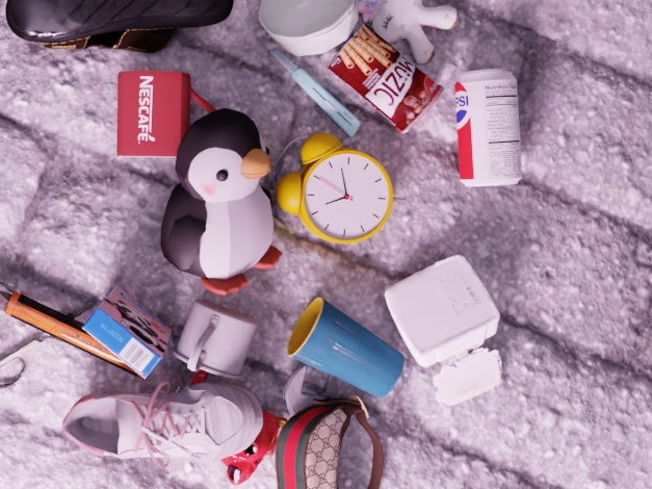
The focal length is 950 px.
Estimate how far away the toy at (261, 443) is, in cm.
113.0
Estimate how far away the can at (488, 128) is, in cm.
111.1
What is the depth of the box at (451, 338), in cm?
112.1
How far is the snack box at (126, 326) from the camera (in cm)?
107.0
